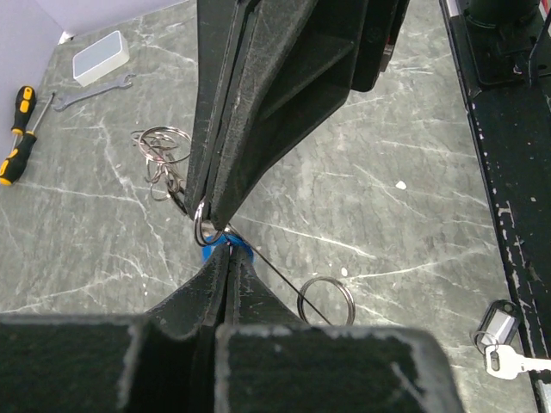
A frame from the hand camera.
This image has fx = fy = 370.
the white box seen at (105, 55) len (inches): 4.4
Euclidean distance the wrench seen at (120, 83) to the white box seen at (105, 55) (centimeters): 7.3
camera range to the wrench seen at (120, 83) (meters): 0.626
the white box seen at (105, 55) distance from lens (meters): 0.650
